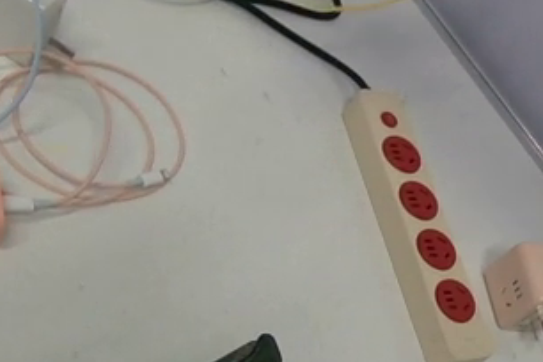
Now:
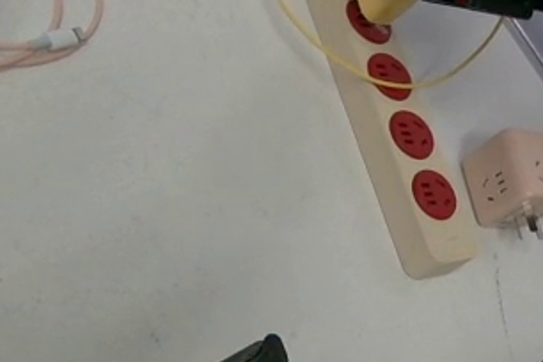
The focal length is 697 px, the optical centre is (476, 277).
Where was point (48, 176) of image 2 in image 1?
[134, 286]
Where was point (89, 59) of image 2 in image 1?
[171, 194]
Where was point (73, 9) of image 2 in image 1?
[162, 155]
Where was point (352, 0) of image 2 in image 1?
[387, 138]
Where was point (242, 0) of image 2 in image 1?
[296, 142]
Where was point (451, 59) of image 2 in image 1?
[476, 184]
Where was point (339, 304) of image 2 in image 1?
out of view
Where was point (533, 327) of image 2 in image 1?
out of view
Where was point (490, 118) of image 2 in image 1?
[512, 233]
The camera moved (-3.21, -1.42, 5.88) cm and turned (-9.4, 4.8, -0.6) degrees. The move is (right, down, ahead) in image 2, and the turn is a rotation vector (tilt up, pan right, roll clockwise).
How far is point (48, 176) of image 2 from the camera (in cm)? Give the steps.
Same point in image 1: (134, 286)
Lens distortion: too large to triangulate
Depth by eye ≈ 33.0 cm
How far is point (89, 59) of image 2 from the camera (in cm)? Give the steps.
Same point in image 1: (171, 194)
Lens distortion: small
Corrected for the turn = (171, 194) rotated by (9.4, -4.8, 0.6) degrees = (88, 64)
Shift in y = 64 − 59 = 5 px, too small to triangulate
Depth by eye ≈ 36.6 cm
